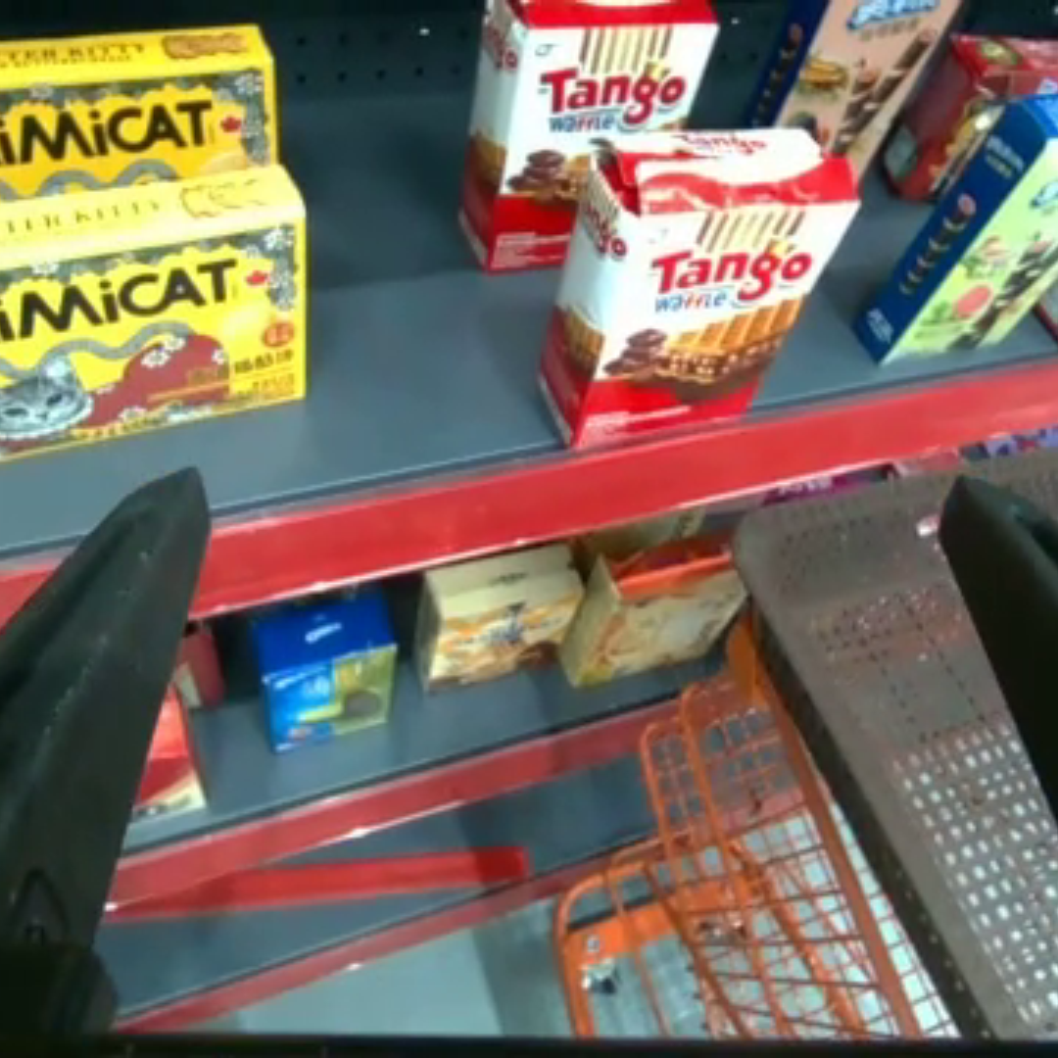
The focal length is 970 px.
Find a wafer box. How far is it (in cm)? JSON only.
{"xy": [715, 207], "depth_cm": 36.2}
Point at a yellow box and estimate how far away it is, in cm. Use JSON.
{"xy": [19, 119], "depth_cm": 39.1}
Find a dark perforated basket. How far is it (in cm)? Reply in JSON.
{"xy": [874, 648], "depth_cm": 60.2}
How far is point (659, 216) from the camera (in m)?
0.35
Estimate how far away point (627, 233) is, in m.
0.36
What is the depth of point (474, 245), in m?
0.53
